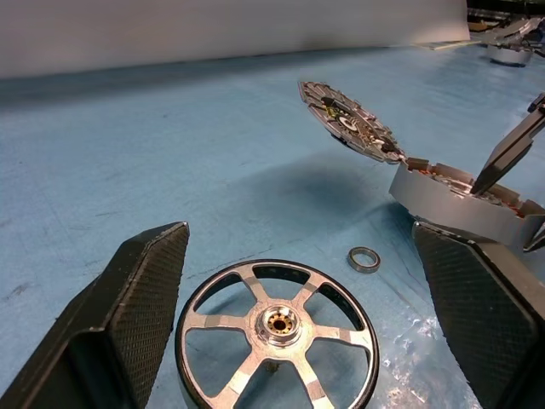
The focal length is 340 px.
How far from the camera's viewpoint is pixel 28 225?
22.6 centimetres

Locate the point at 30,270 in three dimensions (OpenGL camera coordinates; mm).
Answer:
(-141, -38, -195)

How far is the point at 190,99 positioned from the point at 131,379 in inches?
16.02

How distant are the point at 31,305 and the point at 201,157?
0.585 ft

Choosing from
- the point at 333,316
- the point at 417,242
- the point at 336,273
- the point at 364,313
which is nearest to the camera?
the point at 417,242

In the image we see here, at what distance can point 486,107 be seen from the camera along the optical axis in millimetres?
474

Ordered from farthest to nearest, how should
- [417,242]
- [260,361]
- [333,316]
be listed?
1. [333,316]
2. [260,361]
3. [417,242]

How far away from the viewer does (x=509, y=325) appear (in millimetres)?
64

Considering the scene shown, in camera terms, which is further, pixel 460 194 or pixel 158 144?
pixel 158 144

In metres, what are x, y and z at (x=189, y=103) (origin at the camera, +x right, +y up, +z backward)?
(-0.102, 0.128, -0.417)

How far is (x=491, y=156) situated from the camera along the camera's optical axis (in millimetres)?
209

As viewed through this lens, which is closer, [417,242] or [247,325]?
[417,242]

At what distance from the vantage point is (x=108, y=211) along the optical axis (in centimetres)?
24.2

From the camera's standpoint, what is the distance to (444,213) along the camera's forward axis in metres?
0.186

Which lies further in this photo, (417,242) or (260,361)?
(260,361)

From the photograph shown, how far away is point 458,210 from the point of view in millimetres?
183

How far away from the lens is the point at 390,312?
0.186 m

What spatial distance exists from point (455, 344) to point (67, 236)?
0.226 metres

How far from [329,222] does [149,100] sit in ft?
0.985

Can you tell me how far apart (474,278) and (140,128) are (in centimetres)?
34.9

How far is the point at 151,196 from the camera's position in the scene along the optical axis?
0.259m

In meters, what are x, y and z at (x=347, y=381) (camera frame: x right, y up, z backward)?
(0.036, -0.082, -0.155)

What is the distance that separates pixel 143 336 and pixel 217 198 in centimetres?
19.3
